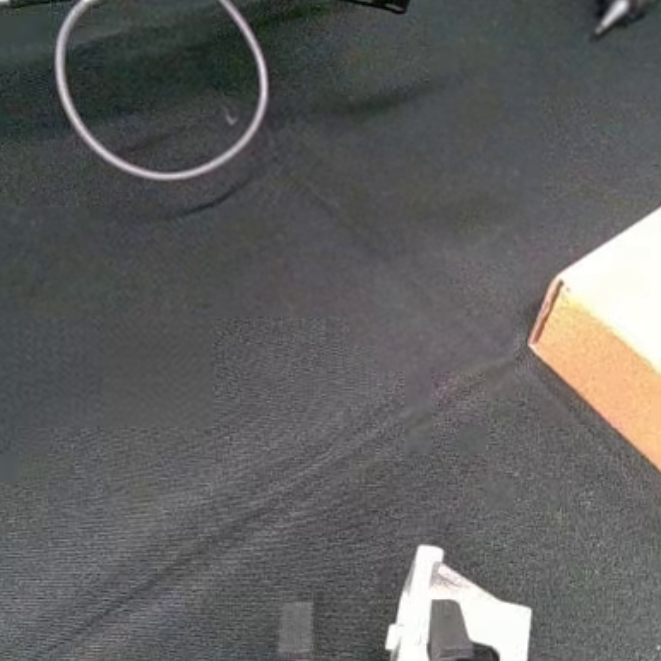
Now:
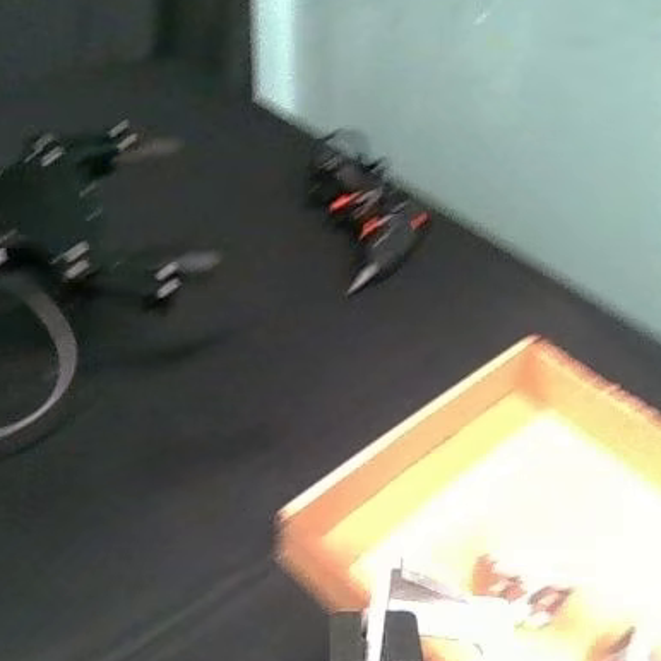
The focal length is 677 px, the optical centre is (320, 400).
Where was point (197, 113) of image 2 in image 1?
out of view
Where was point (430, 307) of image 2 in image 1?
out of view
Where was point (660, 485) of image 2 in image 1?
out of view
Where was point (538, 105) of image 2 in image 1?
out of view
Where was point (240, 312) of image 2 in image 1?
[455, 55]
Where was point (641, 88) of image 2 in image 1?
out of view
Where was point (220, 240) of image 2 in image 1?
out of view
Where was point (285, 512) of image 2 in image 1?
[557, 284]
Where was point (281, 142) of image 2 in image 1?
out of view
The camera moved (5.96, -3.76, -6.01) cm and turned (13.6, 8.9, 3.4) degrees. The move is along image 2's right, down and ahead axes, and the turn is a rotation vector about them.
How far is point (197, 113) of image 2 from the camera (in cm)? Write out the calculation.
Same point in image 1: out of view, so can't triangulate
Depth by eye: about 67.4 cm
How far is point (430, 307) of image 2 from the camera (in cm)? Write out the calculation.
Same point in image 1: out of view, so can't triangulate
Depth by eye: about 48.7 cm
